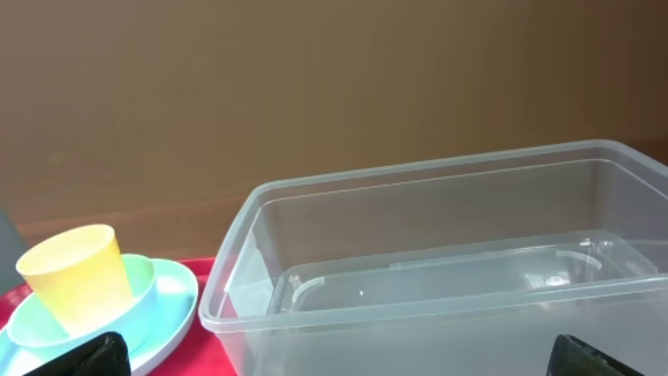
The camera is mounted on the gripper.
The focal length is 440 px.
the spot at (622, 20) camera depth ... 0.524 m
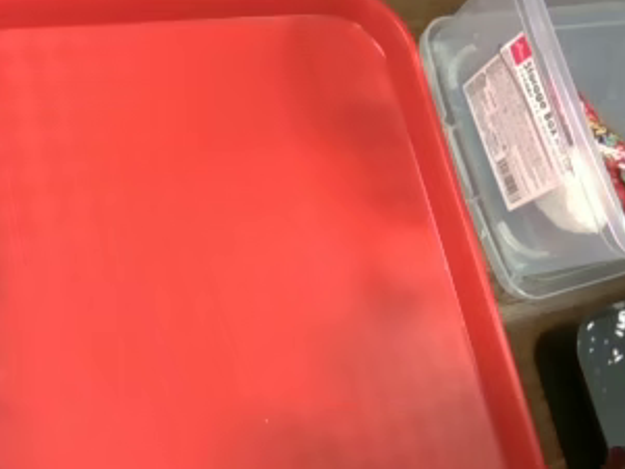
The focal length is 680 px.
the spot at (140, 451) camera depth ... 0.306 m
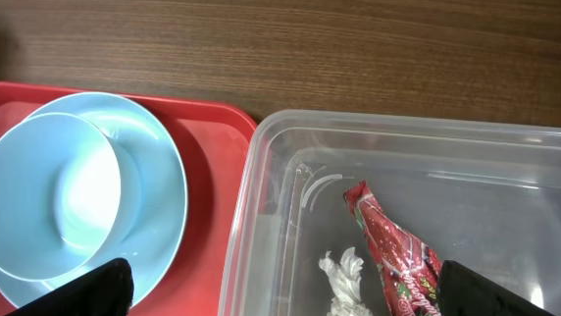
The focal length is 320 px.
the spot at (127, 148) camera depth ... 0.268 m
